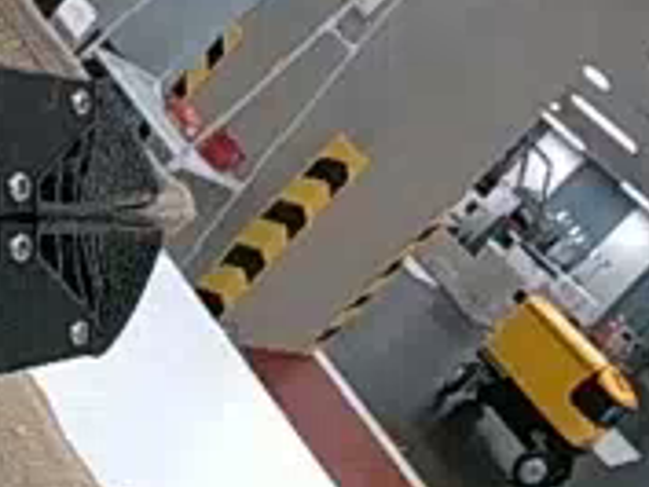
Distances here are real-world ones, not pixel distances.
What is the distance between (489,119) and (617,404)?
1.871 meters

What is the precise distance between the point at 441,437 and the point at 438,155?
1.618 m

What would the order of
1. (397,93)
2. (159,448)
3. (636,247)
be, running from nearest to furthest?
(159,448) → (397,93) → (636,247)

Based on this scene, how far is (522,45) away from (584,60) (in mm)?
452

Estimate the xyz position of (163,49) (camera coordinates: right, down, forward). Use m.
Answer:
(-0.548, -0.675, 2.819)

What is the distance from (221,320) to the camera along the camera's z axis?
2.599 metres

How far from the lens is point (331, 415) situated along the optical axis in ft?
9.742

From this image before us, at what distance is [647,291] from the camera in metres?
11.406

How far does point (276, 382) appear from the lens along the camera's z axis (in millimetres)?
2842

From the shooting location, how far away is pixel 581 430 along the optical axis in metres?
3.825

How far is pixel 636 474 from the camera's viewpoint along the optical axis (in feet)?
21.888

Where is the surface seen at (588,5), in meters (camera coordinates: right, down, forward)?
(0.883, -0.798, 2.546)

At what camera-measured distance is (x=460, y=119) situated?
8.443ft

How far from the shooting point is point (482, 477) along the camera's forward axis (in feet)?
12.130

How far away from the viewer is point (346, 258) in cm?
279.9

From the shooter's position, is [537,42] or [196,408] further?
[537,42]

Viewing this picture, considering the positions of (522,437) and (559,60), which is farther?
(522,437)

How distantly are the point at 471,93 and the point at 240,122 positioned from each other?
29.26 inches

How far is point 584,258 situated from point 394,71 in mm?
9997

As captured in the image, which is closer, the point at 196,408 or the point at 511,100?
the point at 196,408

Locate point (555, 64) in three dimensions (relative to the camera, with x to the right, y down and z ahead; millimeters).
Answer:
(810, -630, 2690)

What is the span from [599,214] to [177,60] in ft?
32.670

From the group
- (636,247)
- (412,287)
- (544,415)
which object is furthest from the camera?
(636,247)
